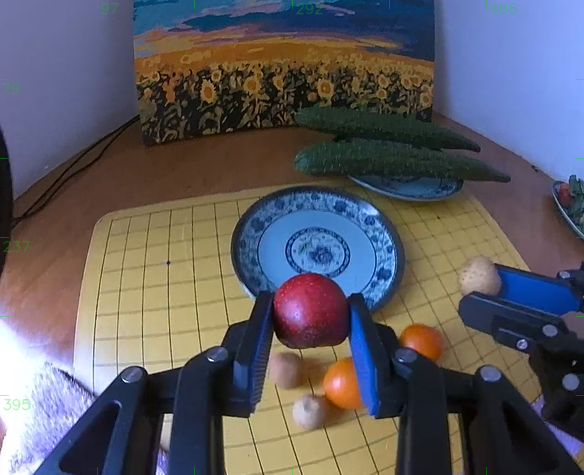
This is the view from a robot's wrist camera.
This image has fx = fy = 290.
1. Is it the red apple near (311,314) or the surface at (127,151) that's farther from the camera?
the surface at (127,151)
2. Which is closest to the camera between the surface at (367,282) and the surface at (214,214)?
the surface at (367,282)
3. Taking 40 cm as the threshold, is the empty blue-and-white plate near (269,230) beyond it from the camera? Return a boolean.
false
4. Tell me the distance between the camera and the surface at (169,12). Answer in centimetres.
26.8 cm
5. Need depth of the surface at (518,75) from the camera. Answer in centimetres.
34.3 cm
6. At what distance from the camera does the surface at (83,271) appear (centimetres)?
22.4 cm
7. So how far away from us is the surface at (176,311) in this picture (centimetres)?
20.8 cm
